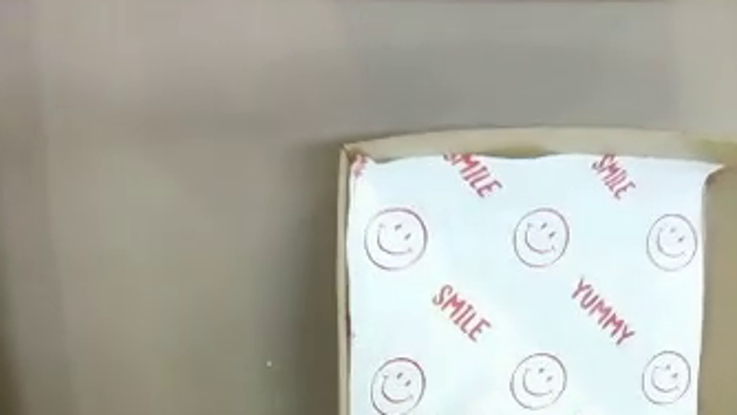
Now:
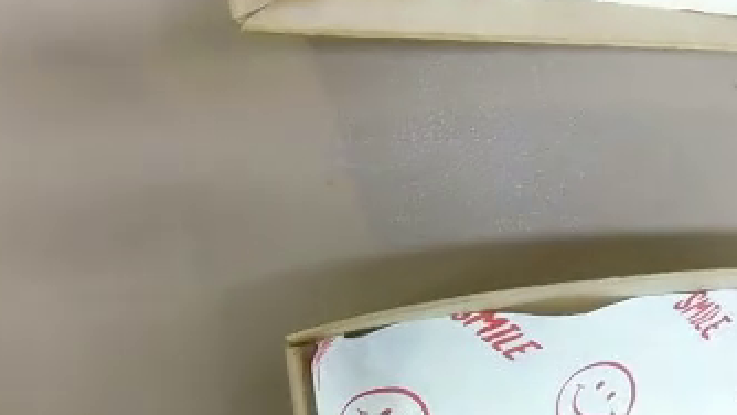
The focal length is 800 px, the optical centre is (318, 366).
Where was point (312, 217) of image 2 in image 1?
[334, 104]
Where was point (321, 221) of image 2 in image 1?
[340, 107]
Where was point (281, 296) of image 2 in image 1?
[314, 157]
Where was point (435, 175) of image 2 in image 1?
[415, 78]
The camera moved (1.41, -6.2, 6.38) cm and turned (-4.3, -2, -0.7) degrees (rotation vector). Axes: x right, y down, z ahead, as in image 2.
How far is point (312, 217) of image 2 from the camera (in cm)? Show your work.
In image 1: (334, 104)
Lens distortion: too large to triangulate
Estimated depth ≈ 14.7 cm
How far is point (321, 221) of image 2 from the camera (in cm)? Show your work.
In image 1: (340, 107)
Lens distortion: too large to triangulate
Estimated depth ≈ 14.7 cm
